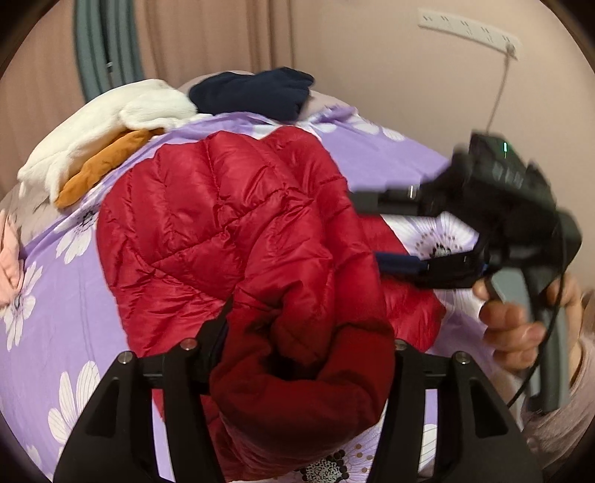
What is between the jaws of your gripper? Red puffy jacket or vest
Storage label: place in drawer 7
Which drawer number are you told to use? Drawer 7
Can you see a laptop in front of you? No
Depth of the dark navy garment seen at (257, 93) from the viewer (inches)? 18.7 inches
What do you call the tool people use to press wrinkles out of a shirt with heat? An iron
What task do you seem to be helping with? Handling or folding a red padded garment on a bed.
